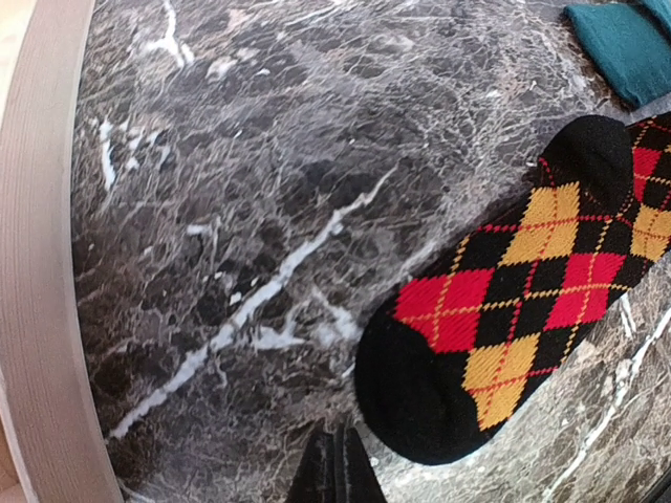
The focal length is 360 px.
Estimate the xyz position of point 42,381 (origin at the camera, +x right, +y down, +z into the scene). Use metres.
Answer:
(-0.110, 0.050, 0.103)

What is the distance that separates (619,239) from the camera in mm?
138

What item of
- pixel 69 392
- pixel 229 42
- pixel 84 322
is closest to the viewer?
pixel 69 392

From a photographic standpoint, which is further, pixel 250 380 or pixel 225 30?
pixel 225 30

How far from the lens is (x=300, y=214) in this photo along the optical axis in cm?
14.6

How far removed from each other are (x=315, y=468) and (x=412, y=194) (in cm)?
11.4

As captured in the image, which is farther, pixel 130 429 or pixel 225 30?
pixel 225 30

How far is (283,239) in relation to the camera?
0.144 m

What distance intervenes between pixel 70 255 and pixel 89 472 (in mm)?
100

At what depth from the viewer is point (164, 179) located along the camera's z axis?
0.148 metres

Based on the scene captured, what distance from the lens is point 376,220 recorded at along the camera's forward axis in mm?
146

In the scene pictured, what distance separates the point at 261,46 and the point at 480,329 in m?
0.167

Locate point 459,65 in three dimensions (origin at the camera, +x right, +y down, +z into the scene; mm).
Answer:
(68, -96, 159)

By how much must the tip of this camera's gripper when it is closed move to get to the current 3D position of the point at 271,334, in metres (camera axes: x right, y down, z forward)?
(-0.024, -0.019, 0.048)

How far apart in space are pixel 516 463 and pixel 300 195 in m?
0.157

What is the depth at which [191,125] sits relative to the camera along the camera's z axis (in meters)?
0.152

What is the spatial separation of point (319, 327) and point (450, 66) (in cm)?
14.1

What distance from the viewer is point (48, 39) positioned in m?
0.123

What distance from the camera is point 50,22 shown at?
4.84 inches

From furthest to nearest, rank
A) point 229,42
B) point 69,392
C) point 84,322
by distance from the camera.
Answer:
1. point 229,42
2. point 84,322
3. point 69,392

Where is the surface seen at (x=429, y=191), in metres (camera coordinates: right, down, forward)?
(0.044, -0.026, 0.148)

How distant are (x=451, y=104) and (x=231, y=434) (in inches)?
6.99

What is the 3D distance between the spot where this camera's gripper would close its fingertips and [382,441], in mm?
53

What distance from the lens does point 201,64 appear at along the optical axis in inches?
6.19

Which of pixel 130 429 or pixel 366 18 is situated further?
pixel 366 18

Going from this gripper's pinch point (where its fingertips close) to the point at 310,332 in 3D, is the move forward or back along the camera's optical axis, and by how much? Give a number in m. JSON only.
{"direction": "forward", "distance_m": 0.049}

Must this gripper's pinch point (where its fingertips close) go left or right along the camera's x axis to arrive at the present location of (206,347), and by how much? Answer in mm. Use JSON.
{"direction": "left", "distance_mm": 51}
